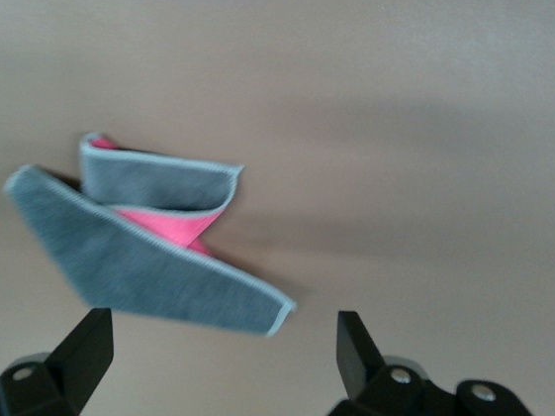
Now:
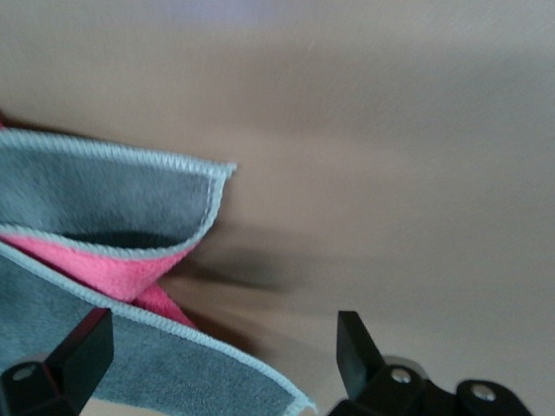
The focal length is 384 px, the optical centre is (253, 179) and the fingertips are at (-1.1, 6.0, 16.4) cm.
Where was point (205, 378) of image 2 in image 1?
[229, 296]
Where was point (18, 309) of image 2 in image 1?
[120, 255]
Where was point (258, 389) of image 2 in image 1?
[261, 301]
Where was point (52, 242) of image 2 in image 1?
[145, 211]
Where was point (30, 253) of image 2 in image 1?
[132, 218]
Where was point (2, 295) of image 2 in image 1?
[112, 247]
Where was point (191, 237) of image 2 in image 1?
[220, 206]
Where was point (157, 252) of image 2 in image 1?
[202, 214]
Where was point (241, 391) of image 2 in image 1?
[251, 304]
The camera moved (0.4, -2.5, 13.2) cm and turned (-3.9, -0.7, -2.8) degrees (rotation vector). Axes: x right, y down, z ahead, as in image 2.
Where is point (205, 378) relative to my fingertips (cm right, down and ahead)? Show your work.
In image 1: (229, 296)
Lens distortion: small
With the camera's turn undone = (229, 296) rotated by (3.9, 0.7, 2.8) degrees = (229, 267)
Disparity in y = 267 − 378 = -111 px
Pixels from centre = 267 − 179 = 88 px
Depth = (focal length × move down − pixels from centre × move ahead) ÷ disparity = (384 × (-2.5) − 88 × 13.2) ÷ (-111) = (-960 − 1161.6) ÷ (-111) = -2121.6 ÷ (-111) = 19.1 cm
Right of the camera = (x − centre x) × depth ÷ focal length = (205 − 253) × 19.1 ÷ 384 = -2.4 cm
Down from the camera = (y − centre y) × depth ÷ focal length = (378 − 179) × 19.1 ÷ 384 = 9.9 cm
From the fingertips = (right, down, depth) − fingertips = (-2.4, 9.9, 19.1) − (-1.1, 6.0, 16.4) = (-1.3, 3.9, 2.7) cm
If I closed now, would that point be between the fingertips? no
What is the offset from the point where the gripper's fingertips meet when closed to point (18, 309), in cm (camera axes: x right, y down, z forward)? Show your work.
In image 1: (120, 255)
Lens distortion: small
With the camera's turn undone = (120, 255) rotated by (3.9, 0.7, 2.8) degrees = (124, 222)
Disparity in x = 124 − 18 = 106 px
Pixels from centre = 124 − 253 = -129 px
Depth = (focal length × move right − pixels from centre × move ahead) ÷ disparity = (384 × 0.4 − (-129) × 13.2) ÷ 106 = (153.6 − (-1702.8)) ÷ 106 = 1856.4 ÷ 106 = 17.5 cm
Right of the camera ≈ -10.9 cm
Down from the camera ≈ 6.0 cm
From the fingertips = (right, down, depth) − fingertips = (-10.9, 6.0, 17.5) − (-1.1, 6.0, 16.4) = (-9.8, 0.0, 1.1) cm
If I closed now, would that point be between the fingertips? no
